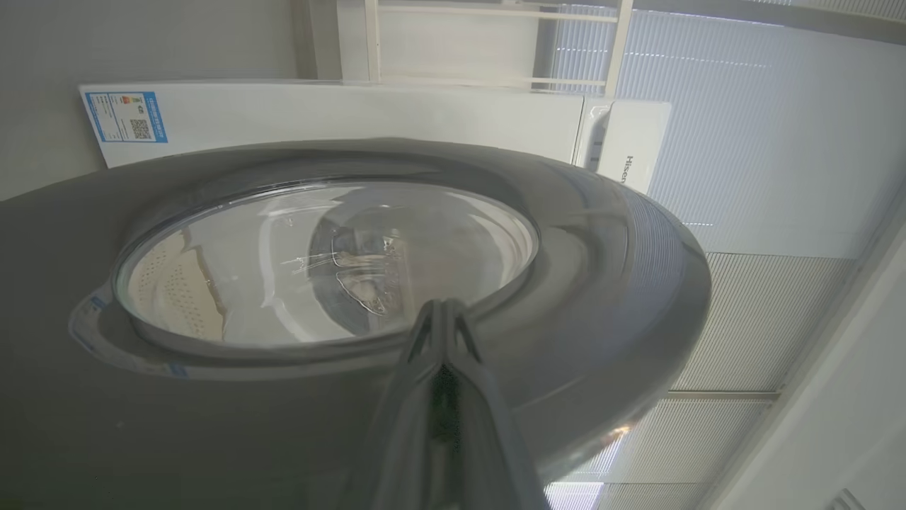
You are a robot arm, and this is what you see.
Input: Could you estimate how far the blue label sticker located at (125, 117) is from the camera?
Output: Approximately 46.7 centimeters.
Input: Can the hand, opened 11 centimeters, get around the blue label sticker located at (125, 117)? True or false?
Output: true
